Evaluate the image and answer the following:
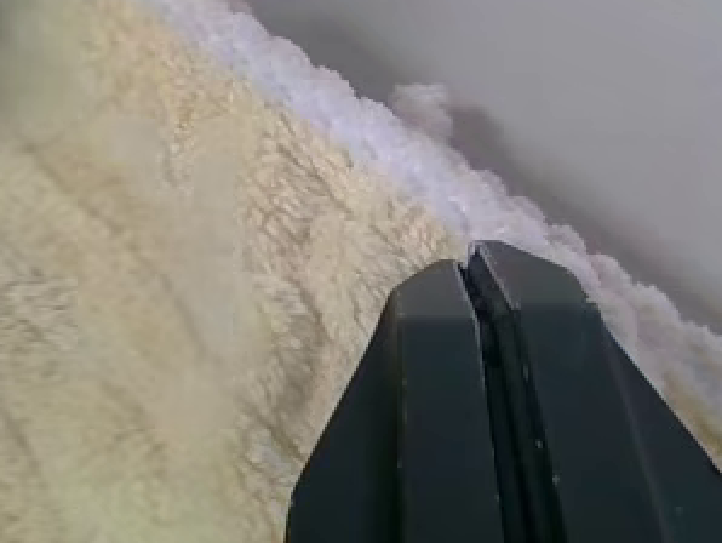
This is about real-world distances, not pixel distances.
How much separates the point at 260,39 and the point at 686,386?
7.2 centimetres

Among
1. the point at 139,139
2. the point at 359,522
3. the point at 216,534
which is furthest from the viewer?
the point at 139,139

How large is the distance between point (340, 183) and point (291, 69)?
0.065 ft

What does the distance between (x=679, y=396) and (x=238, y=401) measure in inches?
1.80

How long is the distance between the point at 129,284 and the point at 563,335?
0.195ft

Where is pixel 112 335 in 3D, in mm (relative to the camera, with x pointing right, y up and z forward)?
(-29, -7, 112)

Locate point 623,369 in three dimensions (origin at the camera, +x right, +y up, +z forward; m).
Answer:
(0.021, -0.008, 0.075)

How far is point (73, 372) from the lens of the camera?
11.0 cm

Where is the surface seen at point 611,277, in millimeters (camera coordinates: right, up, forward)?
(27, -1, 104)

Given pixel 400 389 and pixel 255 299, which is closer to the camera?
pixel 400 389

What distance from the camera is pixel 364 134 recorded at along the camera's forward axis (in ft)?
0.39

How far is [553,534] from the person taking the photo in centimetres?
6.1

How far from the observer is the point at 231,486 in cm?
9.8

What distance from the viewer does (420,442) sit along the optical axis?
65 millimetres

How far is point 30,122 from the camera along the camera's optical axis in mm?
134

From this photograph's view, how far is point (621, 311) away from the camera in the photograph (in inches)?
3.95

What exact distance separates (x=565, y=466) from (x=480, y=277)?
0.03 m

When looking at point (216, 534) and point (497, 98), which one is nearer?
point (216, 534)

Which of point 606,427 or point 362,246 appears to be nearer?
point 606,427

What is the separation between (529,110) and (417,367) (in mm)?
91

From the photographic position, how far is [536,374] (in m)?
0.07

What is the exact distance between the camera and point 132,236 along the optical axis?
0.12m

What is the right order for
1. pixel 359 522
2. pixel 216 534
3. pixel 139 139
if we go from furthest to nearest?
pixel 139 139, pixel 216 534, pixel 359 522
